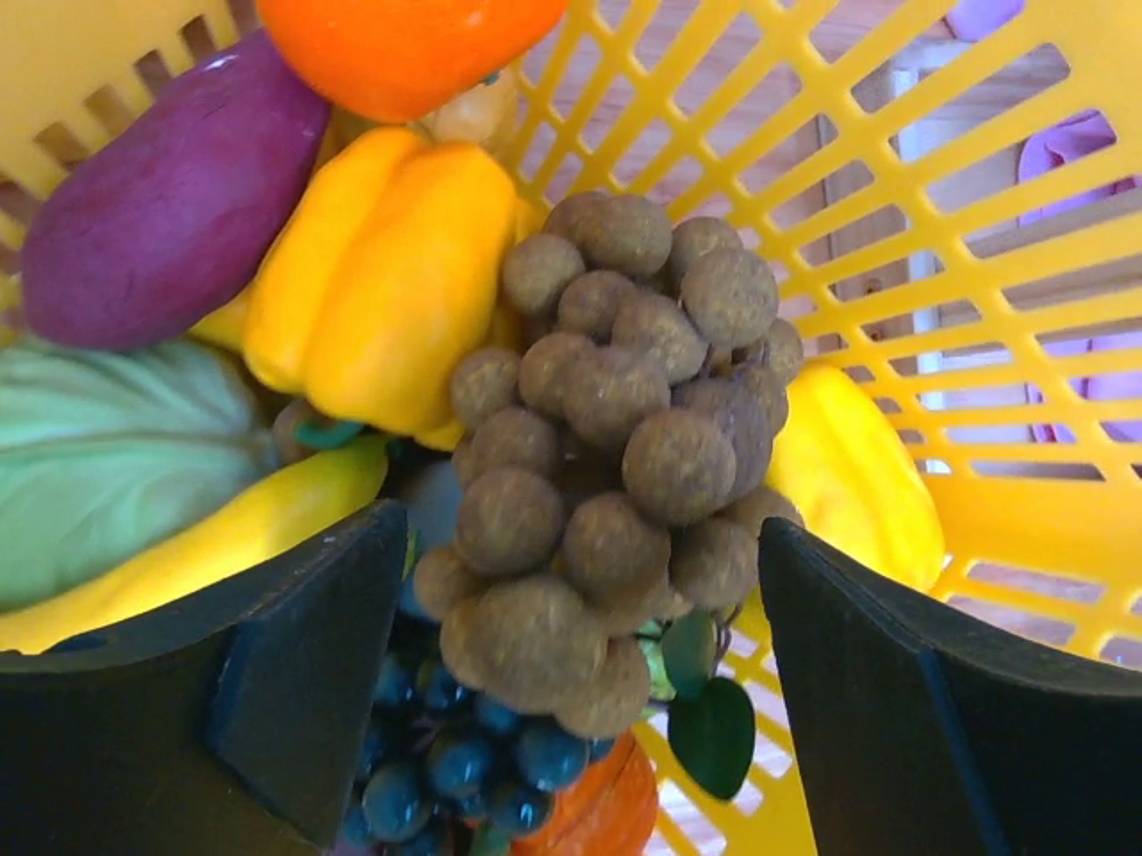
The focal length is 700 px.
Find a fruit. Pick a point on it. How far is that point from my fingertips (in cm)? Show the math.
Where the fingertips would meet: pixel (578, 521), depth: about 14.9 cm
Fruit: pixel (554, 758), depth: about 17.3 cm
Ahead = object depth - fingertip depth = 17.3 - 14.9 = 2.4 cm
Right of the fingertips: about -0.6 cm
Down from the fingertips: about 6.2 cm
Straight-line distance = sqrt(ahead^2 + right^2 + down^2) = sqrt(2.4^2 + (-0.6)^2 + 6.2^2) = 6.7 cm
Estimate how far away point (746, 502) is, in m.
0.17
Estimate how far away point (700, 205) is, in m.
0.23
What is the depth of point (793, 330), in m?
0.20
